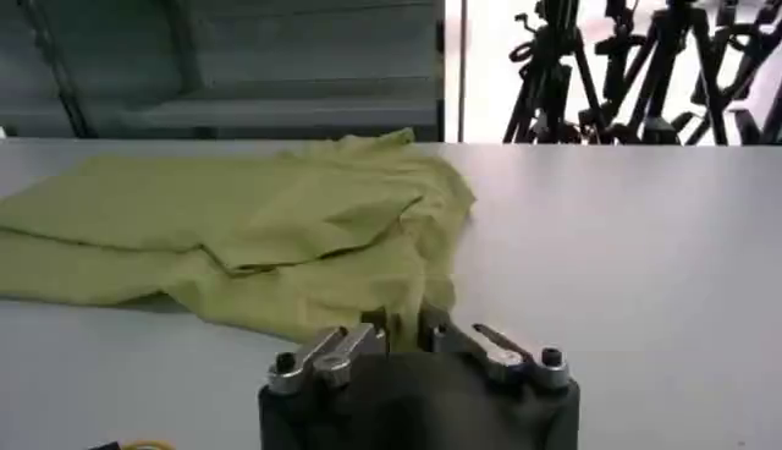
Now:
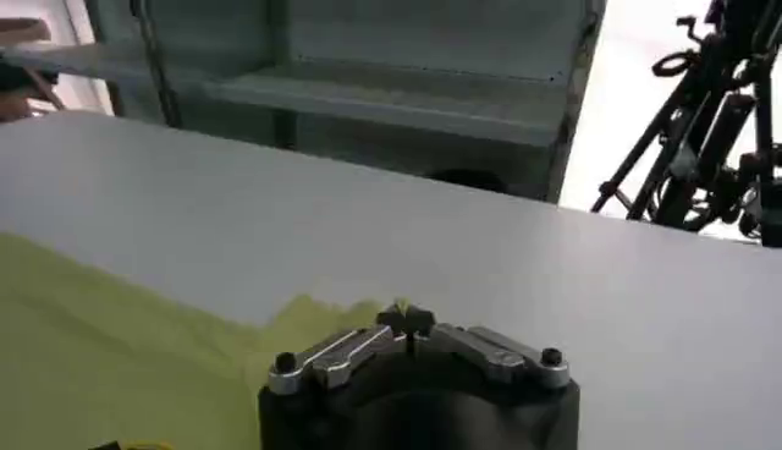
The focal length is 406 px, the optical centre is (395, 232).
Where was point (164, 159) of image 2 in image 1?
[110, 158]
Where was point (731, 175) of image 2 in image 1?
[573, 127]
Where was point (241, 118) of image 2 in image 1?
hidden
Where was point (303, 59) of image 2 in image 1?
[216, 84]
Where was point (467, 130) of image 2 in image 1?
[368, 121]
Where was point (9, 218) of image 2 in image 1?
out of view
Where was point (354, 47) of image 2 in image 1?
[263, 68]
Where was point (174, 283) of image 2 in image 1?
[146, 216]
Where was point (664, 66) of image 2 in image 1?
[518, 53]
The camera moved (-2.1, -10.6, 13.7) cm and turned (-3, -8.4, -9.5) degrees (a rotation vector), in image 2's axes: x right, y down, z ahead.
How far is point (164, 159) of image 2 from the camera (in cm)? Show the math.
Match in image 1: (110, 158)
Lens distortion: small
Without the rotation = (110, 158) rotated by (3, 8.4, 9.5) degrees = (204, 105)
Shift in y = 105 - 159 = -54 px
Pixels from centre = 105 - 232 = -127 px
Depth = (focal length * move down - pixels from centre * move ahead) / shift = (406 * (-10.6) - (-127) * 13.7) / (-54) = (-4303.6 - (-1739.9)) / (-54) = -2563.7 / (-54) = 47.5 cm
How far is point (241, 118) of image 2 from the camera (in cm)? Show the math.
Match in image 1: hidden, so can't triangulate
Estimated depth ≈ 122.7 cm
